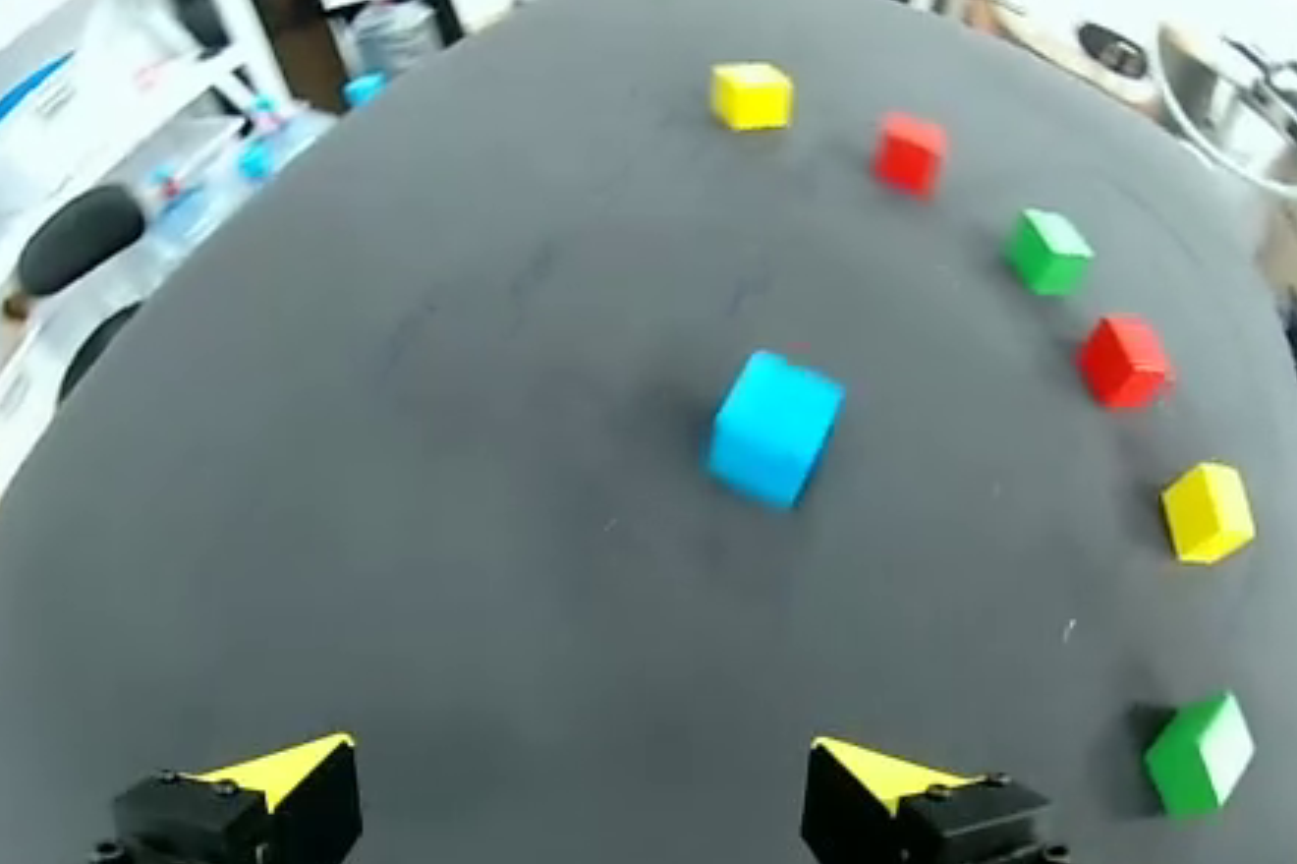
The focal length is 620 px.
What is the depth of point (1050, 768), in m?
0.145
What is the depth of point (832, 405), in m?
0.172
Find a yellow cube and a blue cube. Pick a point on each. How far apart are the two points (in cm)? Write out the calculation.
Yellow cube: pixel (750, 95), depth ≈ 26.7 cm
Blue cube: pixel (776, 417), depth ≈ 17.2 cm
Difference across the image ≈ 20.1 cm
Depth difference = 26.7 - 17.2 = 9.5 cm
Total distance = √(difference across the image² + depth difference²) = √(20.1² + 9.5²) = 22.2 cm
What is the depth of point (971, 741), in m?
0.153
